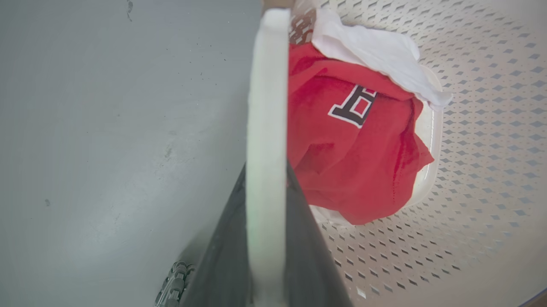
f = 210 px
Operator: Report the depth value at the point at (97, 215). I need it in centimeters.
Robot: around 38.2 cm
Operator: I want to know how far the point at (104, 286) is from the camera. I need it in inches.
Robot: around 15.4 in
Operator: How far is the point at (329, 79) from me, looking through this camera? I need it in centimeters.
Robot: around 18.5 cm
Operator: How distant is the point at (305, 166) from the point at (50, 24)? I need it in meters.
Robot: around 0.530 m
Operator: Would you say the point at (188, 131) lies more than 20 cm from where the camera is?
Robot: yes
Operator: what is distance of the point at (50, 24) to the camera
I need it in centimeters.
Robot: around 35.7 cm
